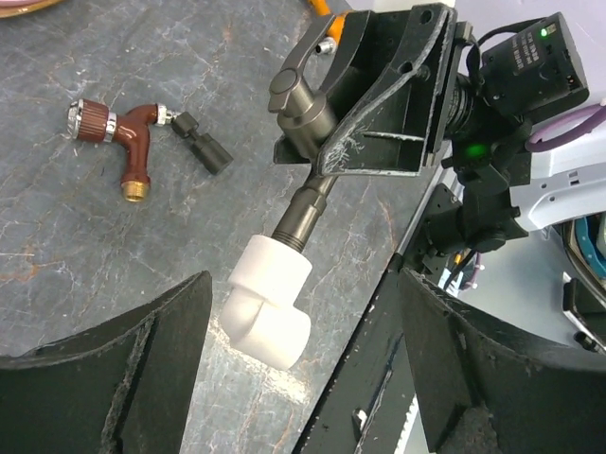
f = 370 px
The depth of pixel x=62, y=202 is 0.33m.
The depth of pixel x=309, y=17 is 0.58m.
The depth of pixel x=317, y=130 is 0.19m.
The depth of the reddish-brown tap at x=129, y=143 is 0.36m.
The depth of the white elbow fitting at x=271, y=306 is 0.19m.
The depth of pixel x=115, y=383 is 0.07m.
